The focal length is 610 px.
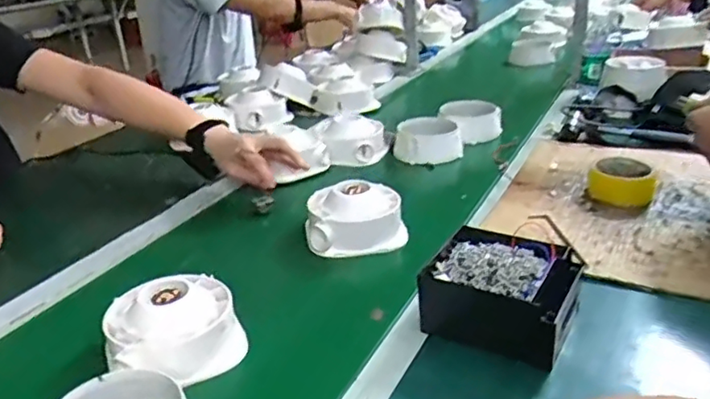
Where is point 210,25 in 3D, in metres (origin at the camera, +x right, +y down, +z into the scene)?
(-0.456, -0.550, 1.927)

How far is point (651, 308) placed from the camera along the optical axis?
2.183 feet

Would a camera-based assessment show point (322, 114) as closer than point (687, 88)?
No

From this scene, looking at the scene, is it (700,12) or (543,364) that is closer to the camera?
(543,364)

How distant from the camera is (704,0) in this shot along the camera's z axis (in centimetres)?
146.8

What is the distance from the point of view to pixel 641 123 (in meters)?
1.120

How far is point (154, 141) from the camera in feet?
3.517

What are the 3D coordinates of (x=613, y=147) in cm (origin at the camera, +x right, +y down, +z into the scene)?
(46.3, -9.3, 109.3)

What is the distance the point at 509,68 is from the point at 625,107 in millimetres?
699

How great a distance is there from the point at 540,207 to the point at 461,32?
56.93 inches

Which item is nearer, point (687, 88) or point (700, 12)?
point (687, 88)

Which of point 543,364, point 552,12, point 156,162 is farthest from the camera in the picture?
point 552,12

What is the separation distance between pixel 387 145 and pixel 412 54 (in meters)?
0.762

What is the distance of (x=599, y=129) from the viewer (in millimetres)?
1125

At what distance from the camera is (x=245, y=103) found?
1.319 m

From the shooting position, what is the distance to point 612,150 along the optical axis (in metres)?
1.071

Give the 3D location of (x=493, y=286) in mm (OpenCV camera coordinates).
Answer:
(136, 85, 596)

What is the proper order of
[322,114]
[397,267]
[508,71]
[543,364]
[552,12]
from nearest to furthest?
[543,364] → [397,267] → [322,114] → [508,71] → [552,12]

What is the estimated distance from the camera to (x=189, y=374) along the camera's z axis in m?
0.603

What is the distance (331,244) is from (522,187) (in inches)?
12.79

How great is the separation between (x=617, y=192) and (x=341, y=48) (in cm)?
114.5

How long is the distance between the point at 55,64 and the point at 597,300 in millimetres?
970

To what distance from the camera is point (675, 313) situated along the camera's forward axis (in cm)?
65.1
